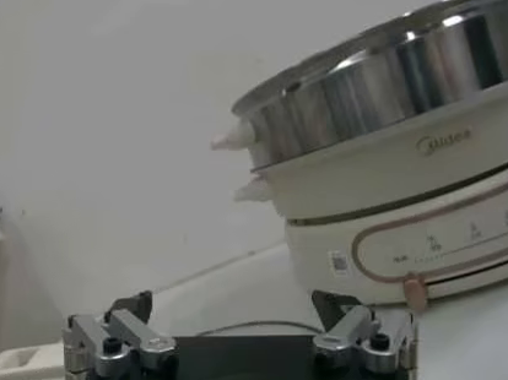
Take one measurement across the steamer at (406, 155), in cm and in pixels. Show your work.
Real size ≈ 21.0 cm
Endpoints: (357, 34), (462, 290)
Apparent size = sqrt((462 - 357)^2 + (290 - 34)^2) = 277 px
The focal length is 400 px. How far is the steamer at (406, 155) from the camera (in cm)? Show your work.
Depth = focal length * real size / apparent size = 400 * 21.0 / 277 = 30.3 cm
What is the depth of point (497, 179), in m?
0.294
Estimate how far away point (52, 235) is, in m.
0.744
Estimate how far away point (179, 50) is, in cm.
72.0
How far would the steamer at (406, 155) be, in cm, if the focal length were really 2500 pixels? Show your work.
Depth = focal length * real size / apparent size = 2500 * 21.0 / 277 = 189.5 cm
